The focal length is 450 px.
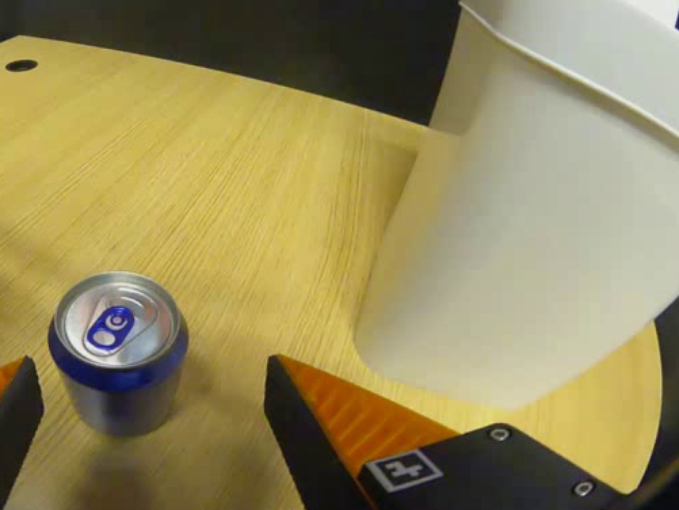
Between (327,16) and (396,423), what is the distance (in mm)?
554

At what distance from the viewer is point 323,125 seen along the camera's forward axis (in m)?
0.550

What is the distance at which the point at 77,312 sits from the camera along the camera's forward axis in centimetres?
14.5

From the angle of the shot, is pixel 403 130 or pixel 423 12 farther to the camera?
pixel 403 130

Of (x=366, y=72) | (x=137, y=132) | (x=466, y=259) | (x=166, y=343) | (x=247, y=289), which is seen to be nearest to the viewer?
(x=166, y=343)

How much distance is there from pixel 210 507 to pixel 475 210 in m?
0.222

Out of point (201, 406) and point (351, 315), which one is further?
point (351, 315)

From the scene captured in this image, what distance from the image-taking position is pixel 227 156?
1.452 ft

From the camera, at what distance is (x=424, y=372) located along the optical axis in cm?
29.8

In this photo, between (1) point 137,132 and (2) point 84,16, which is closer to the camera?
(1) point 137,132

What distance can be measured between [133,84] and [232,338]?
446mm

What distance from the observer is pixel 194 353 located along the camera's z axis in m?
0.271

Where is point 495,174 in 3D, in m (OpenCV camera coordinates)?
(0.077, -0.037, 0.195)

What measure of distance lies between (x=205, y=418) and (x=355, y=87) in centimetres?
53.2

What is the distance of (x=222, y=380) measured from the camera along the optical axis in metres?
0.265

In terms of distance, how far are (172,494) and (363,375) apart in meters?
0.155

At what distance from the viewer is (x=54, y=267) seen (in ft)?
0.892

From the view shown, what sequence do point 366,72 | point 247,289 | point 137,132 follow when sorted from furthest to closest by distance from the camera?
point 366,72
point 137,132
point 247,289

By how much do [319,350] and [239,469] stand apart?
11.1cm

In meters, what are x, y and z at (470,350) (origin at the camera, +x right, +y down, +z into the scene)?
(0.092, 0.071, 0.275)

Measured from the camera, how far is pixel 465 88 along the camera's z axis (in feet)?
0.711

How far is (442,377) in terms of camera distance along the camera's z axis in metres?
0.299

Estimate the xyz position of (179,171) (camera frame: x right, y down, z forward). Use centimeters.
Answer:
(-15.7, -9.4, 40.2)
